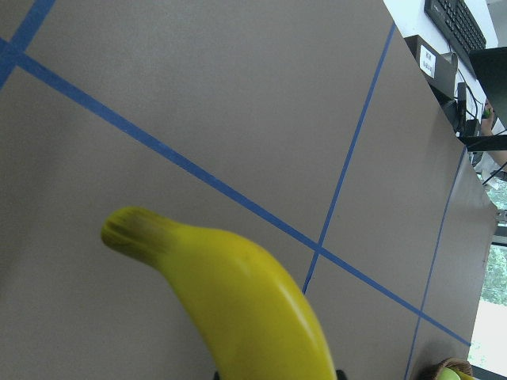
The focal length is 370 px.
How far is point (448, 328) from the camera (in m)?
0.877
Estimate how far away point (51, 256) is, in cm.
27.4
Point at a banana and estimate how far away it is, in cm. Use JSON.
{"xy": [257, 324], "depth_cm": 12.6}
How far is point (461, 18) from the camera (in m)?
1.047
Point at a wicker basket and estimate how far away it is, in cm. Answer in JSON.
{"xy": [462, 367], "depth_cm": 85.0}
